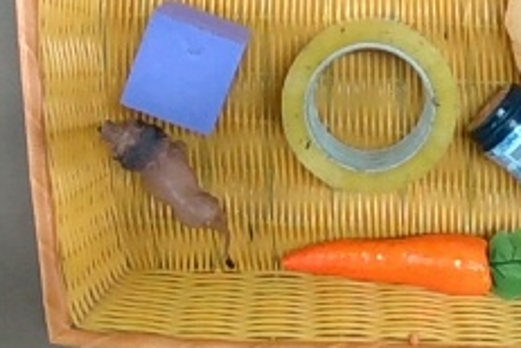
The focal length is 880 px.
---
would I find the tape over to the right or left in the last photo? right
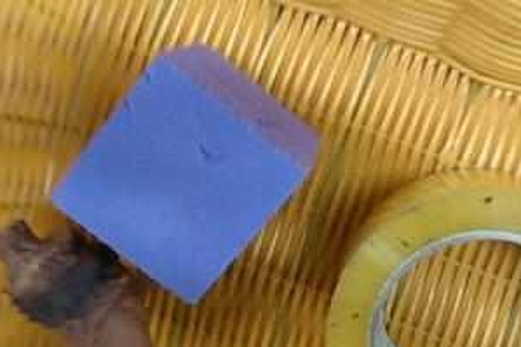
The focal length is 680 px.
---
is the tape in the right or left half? right
